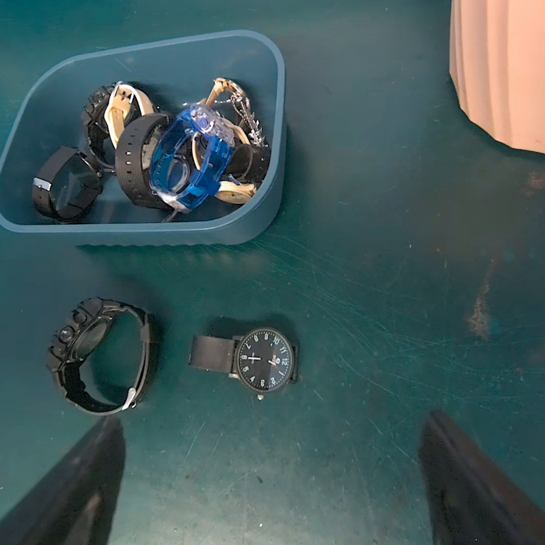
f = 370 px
The gap from the gripper tips to the chunky watch at (257, 359) is around 6.3 inches.
